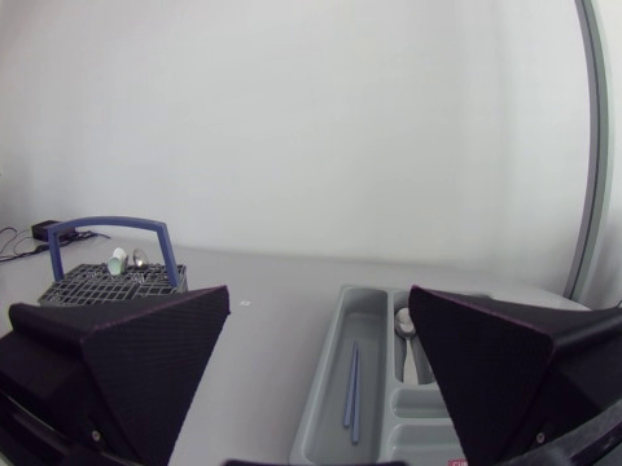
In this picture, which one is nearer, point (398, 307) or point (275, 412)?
point (275, 412)

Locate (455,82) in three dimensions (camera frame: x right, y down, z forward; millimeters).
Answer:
(376, -392, 629)

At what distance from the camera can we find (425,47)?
0.61 m

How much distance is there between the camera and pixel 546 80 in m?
0.56

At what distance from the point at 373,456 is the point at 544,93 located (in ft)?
3.08

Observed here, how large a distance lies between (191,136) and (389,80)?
22.76 inches

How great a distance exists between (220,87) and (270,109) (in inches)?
6.59

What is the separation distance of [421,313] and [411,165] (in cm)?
69.1

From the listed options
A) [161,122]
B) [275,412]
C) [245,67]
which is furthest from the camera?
[161,122]

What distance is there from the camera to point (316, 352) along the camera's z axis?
42.8 centimetres

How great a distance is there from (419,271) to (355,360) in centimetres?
39.9

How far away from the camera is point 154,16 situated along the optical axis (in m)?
0.68

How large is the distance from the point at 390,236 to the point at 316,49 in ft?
1.77

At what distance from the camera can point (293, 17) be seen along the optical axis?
64.3 centimetres

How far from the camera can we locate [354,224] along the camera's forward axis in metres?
0.79

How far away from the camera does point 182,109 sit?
2.517ft

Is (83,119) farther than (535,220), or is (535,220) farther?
(83,119)

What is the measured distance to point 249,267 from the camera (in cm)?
75.0

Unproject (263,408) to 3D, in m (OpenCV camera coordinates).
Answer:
(-0.060, 0.217, 0.314)

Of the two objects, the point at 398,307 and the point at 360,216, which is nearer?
the point at 398,307

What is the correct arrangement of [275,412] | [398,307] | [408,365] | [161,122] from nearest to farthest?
[275,412]
[408,365]
[398,307]
[161,122]

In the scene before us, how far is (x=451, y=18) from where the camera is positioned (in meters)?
0.57

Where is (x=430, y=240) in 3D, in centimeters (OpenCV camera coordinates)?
(32.7, 2.2, 76.2)
